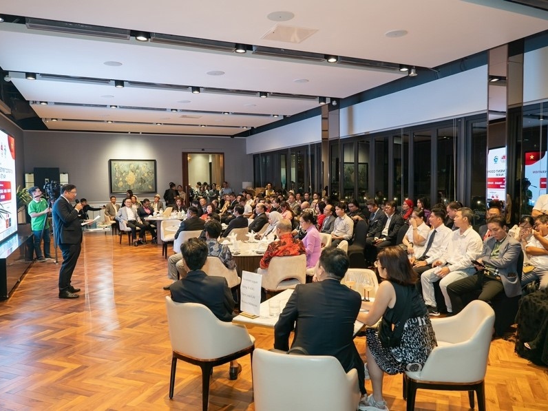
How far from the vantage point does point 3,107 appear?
921cm

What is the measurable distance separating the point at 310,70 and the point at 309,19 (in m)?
2.40

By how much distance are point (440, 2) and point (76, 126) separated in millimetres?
13327

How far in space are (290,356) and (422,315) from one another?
1122 millimetres

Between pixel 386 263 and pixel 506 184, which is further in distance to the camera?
pixel 506 184

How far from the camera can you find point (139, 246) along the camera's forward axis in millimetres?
11392

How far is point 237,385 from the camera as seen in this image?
360cm

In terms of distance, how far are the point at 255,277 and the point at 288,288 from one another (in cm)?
207

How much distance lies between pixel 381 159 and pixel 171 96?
5068 millimetres

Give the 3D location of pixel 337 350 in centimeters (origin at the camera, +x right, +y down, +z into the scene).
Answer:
(38, 86, 261)

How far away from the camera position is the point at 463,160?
8.20 m

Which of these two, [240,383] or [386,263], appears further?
[240,383]

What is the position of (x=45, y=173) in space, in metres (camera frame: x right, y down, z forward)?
(-7.88, -1.12, 15.10)

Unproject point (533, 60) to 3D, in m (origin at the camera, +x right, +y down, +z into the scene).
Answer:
(3.79, -2.11, 6.43)

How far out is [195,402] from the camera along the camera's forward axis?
3.32m

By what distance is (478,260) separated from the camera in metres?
4.96

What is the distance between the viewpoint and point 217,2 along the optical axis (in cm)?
464

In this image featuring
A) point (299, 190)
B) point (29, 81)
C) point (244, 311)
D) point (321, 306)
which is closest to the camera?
point (321, 306)

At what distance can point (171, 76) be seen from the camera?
791cm

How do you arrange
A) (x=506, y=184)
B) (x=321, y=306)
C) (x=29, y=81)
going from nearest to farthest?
1. (x=321, y=306)
2. (x=506, y=184)
3. (x=29, y=81)

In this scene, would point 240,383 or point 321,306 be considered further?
point 240,383

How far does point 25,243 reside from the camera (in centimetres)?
838

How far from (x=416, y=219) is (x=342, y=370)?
191 inches
